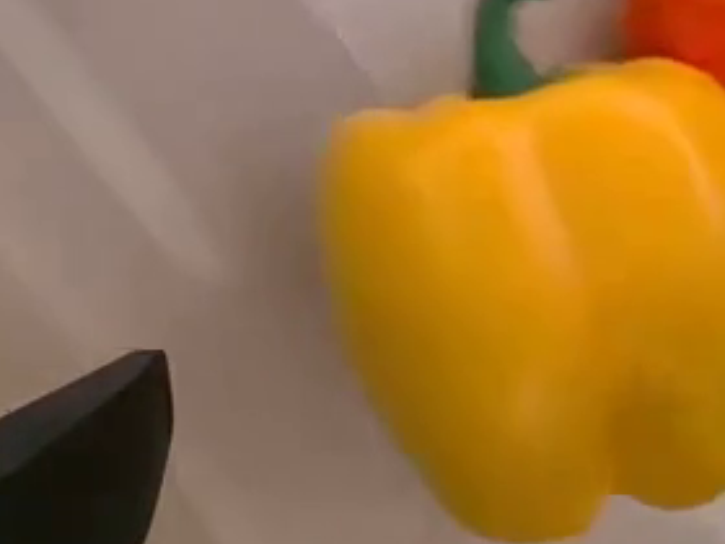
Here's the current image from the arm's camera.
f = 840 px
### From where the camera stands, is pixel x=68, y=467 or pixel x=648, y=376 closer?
Pixel x=68, y=467.

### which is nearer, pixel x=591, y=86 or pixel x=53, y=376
Pixel x=591, y=86.

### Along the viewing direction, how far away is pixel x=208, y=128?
Approximately 18.4cm.

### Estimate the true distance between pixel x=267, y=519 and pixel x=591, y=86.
Approximately 12.6cm.

